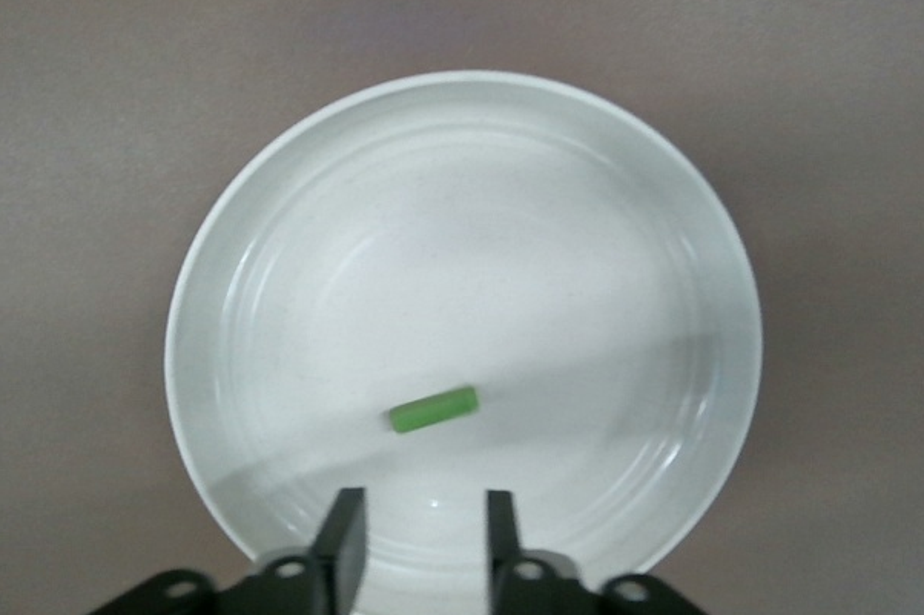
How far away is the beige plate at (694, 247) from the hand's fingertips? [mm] 124mm.
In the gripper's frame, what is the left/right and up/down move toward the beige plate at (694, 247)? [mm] 87mm to the right; 76mm up.
